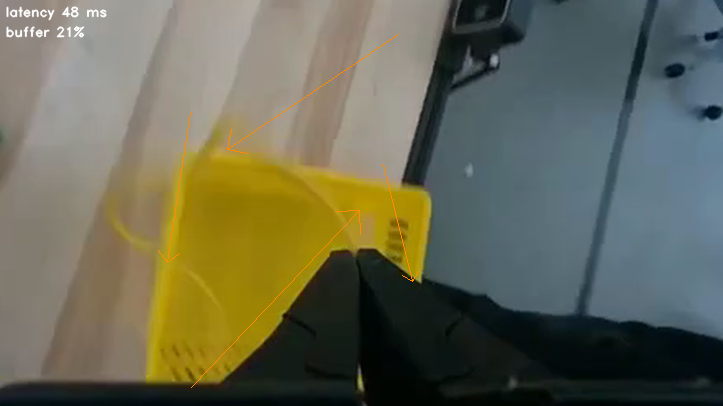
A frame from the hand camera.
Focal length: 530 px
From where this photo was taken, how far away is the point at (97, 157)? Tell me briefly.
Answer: Roughly 25.3 centimeters.
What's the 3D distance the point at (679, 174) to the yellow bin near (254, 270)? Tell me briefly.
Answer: Around 260.5 centimeters, point to point.
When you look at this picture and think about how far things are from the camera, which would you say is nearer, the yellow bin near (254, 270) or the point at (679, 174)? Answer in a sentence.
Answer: The nearer one is the yellow bin near (254, 270).
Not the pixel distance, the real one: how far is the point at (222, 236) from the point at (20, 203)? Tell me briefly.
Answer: About 10.4 centimeters.
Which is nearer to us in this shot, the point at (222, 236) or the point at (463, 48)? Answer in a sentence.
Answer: The point at (222, 236) is closer.
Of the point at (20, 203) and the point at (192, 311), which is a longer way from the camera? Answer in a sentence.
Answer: My answer is the point at (192, 311).
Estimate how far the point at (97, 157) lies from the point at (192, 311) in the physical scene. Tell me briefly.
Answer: 9.8 centimeters
